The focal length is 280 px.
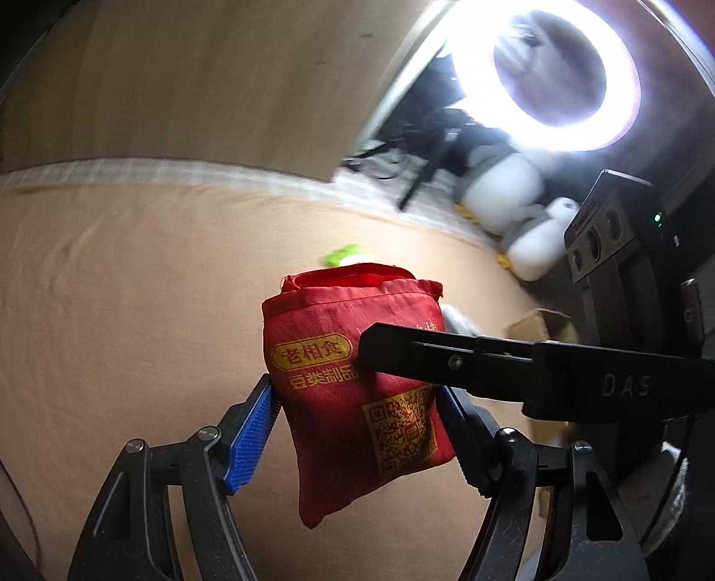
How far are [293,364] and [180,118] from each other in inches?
11.67

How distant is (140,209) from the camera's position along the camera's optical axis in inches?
7.26

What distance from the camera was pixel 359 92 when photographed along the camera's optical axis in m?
0.248

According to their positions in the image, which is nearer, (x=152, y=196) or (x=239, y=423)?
(x=239, y=423)

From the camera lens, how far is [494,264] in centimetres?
46.8

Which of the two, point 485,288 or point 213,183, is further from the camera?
point 485,288

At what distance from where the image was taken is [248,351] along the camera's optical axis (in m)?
0.184

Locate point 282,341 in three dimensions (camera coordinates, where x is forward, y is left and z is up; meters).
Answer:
(0.106, 0.030, -0.015)

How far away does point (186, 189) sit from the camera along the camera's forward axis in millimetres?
222

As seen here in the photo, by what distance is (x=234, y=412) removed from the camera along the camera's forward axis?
8.6 cm

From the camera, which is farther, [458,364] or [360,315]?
[360,315]

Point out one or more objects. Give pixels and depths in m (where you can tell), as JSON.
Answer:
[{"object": "ring light", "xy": [549, 75]}, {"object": "brown board", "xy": [214, 90], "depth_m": 0.191}]

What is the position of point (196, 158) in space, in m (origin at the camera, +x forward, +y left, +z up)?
(0.245, 0.188, 0.170)

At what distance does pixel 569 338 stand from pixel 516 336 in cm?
16.7

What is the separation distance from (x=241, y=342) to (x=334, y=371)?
113 millimetres

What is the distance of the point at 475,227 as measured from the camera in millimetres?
518

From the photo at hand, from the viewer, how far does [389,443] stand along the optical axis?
0.096 meters

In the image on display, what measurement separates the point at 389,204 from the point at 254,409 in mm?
358
